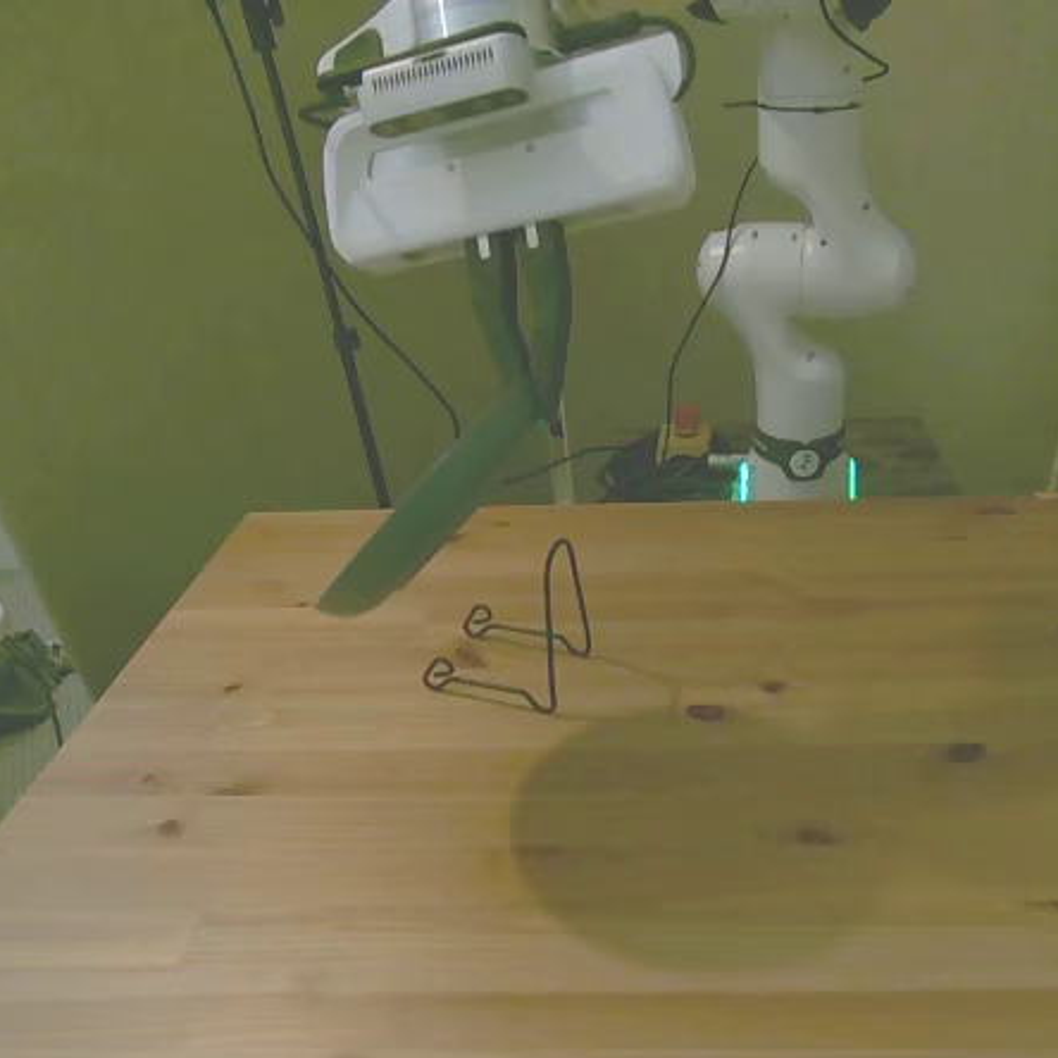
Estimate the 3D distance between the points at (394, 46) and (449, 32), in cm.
3.4
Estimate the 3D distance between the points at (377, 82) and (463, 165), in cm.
6.1
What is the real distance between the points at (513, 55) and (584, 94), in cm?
4.1
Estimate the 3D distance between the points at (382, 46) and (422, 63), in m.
0.021
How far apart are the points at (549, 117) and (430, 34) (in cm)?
6.8
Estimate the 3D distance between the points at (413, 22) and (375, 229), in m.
0.101
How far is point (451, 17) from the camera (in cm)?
44.7
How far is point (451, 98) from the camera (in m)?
0.475
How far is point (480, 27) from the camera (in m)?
0.447
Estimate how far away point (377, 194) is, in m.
0.494
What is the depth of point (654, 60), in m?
0.450
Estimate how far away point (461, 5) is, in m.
0.446
